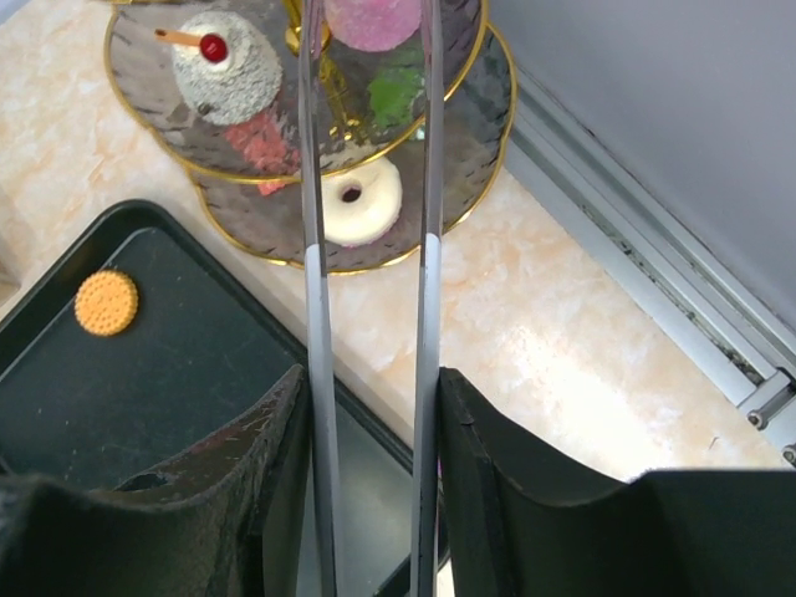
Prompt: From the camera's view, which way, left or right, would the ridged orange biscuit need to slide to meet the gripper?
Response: right

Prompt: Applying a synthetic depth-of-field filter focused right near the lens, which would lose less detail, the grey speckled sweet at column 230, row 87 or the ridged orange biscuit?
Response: the grey speckled sweet

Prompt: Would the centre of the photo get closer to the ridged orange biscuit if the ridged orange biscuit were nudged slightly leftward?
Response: no

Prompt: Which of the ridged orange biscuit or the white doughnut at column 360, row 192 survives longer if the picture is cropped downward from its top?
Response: the ridged orange biscuit

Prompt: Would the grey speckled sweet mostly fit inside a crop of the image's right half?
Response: no

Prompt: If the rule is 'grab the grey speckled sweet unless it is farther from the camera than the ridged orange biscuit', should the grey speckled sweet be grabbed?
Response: yes

